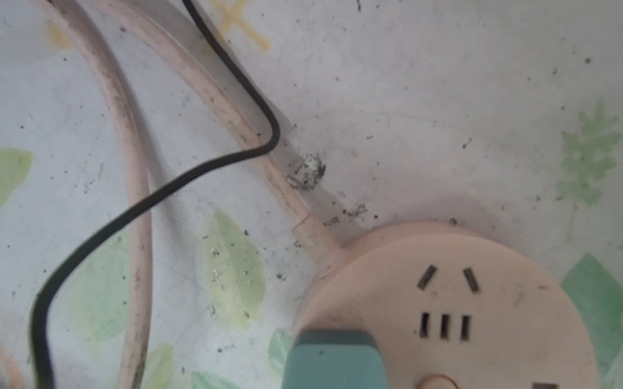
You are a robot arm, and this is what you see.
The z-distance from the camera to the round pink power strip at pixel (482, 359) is 9.8 centimetres.
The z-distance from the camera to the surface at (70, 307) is 14.4 centimetres.
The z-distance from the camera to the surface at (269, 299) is 13.7 centimetres.
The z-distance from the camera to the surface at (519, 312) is 9.7 centimetres.
